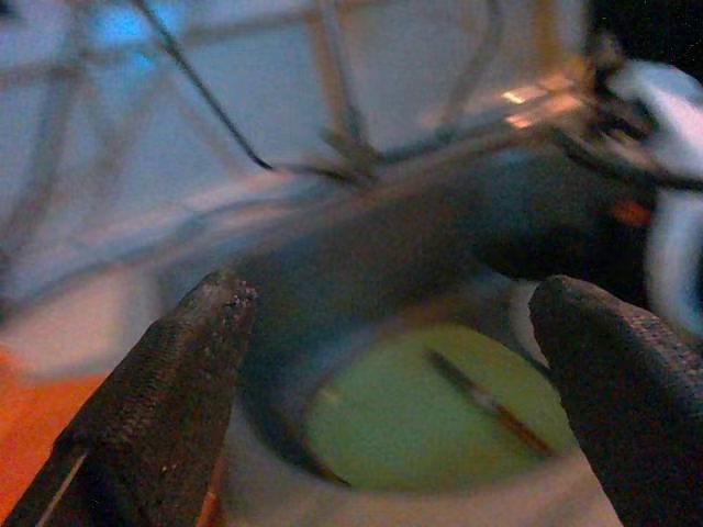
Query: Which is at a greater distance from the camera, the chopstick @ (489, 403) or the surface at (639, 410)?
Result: the chopstick @ (489, 403)
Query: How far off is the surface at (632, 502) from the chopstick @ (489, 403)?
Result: around 35.1 cm
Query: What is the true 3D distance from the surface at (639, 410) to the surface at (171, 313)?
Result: around 7.8 cm
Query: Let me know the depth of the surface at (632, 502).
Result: around 7.0 cm
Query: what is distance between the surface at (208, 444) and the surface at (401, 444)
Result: around 33.3 cm
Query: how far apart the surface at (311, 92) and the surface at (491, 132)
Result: around 25.7 cm
